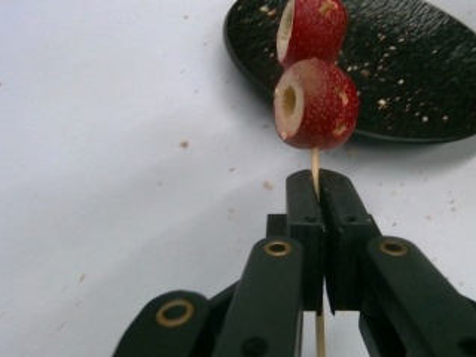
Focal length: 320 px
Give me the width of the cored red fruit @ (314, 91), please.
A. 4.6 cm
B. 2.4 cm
B
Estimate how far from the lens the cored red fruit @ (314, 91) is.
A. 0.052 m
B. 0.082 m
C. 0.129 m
B
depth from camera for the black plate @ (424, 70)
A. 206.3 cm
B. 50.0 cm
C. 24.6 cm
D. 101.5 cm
C
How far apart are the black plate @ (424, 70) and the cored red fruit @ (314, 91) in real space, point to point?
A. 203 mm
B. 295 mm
A
